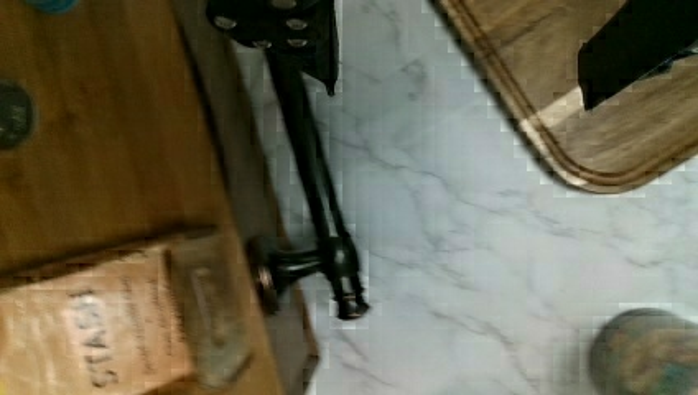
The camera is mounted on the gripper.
Q: I want to know how far the spot at 330,203 is from the camera. Roughly is fine. Write numbers in words.
A: thirteen inches
Q: How much farther off is the spot at 580,275 than the spot at 134,88? Roughly is fine. Write numbers in words.
A: four inches
Q: From the camera's point of view, is the spot at 216,269 or the spot at 677,147 farther away?
A: the spot at 677,147
Q: Where along the depth axis is the spot at 4,199, counting from the camera? Roughly is fine. Write numbers in words.
A: twelve inches
Q: For this image, is the spot at 37,171 less than 5 inches away from the camera?
A: no
